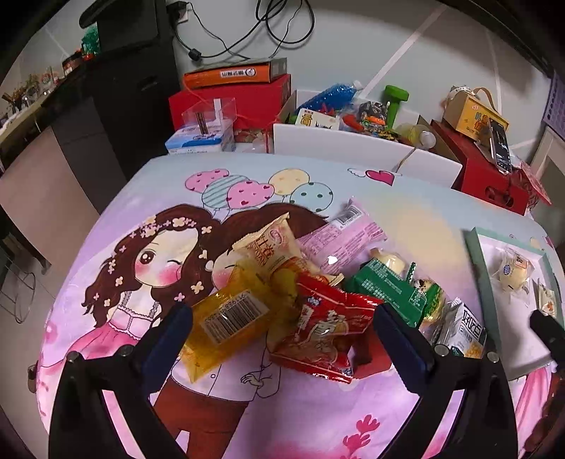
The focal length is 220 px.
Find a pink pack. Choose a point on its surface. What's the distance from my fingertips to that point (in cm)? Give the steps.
Where the fingertips would meet: pixel (281, 299), depth: about 13.1 cm
Pink pack: pixel (344, 232), depth: about 21.4 cm
Ahead = object depth - fingertip depth = 21.4 - 13.1 = 8.3 cm
Right of the fingertips: about 6.4 cm
Down from the fingertips: about -4.5 cm
Total distance = sqrt(ahead^2 + right^2 + down^2) = sqrt(8.3^2 + 6.4^2 + (-4.5)^2) = 11.4 cm
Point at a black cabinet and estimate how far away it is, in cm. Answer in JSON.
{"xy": [134, 92], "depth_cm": 33.7}
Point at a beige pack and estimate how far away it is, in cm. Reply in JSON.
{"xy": [272, 250], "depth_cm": 18.9}
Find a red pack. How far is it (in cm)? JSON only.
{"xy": [323, 339], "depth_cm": 14.2}
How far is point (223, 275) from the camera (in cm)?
21.9
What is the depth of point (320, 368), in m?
0.157
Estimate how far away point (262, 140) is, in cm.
49.1
